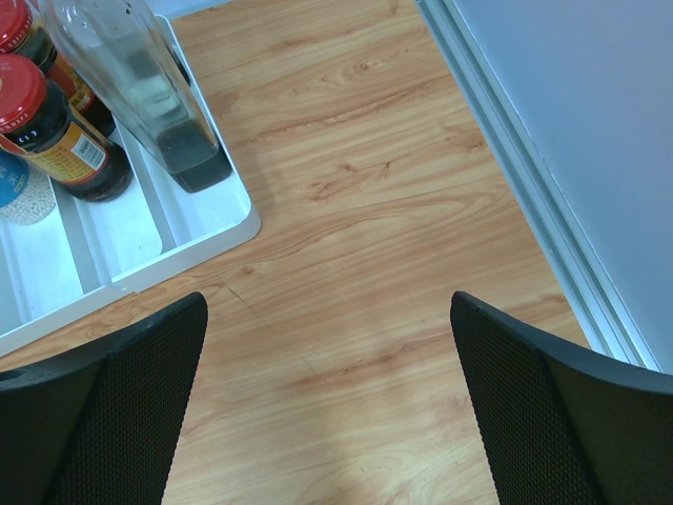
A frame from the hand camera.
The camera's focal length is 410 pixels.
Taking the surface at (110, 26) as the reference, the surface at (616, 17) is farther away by seventy-three millimetres.
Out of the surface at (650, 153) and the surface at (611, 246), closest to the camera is the surface at (650, 153).
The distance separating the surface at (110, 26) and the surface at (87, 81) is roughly forty-two millimetres.
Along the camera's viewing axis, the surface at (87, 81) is two hundred fifty-six millimetres out.
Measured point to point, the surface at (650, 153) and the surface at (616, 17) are one hundred seven millimetres apart.
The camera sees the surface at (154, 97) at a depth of two hundred eighty-one millimetres.
